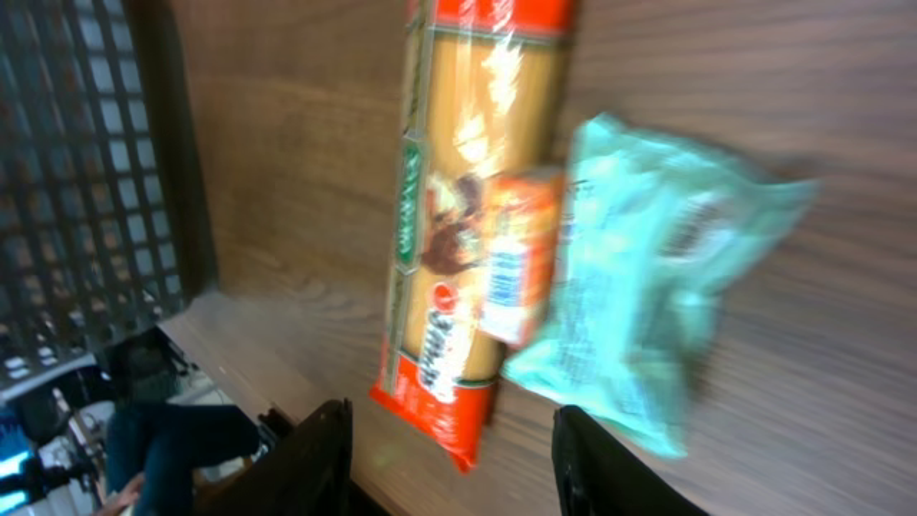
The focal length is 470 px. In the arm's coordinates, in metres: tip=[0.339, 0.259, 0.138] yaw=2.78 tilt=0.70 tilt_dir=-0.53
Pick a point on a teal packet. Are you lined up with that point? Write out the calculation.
Teal packet: pixel (677, 214)
Going straight down, the gripper lands at: (645, 275)
Offset right in the image: about 0.007 m
Offset up in the image: about 0.025 m
Image right, in the arm's axes = (cos(yaw), sin(yaw)) = (cos(2.78), sin(2.78)) = (-0.935, 0.354)
Image up, in the arm's axes = (-sin(yaw), cos(yaw)) = (-0.354, -0.935)
Move = offset right * image right + offset up * image up = 0.007 * (-0.935, 0.354) + 0.025 * (-0.354, -0.935) = (-0.015, -0.021) m
Goal = tip + move = (0.339, 0.259) + (-0.015, -0.021) = (0.324, 0.238) m
Length of the move = sqrt((-0.015)^2 + (-0.021)^2) = 0.026 m
Lined up (within 0.02 m)? 0.026 >= 0.02, so no
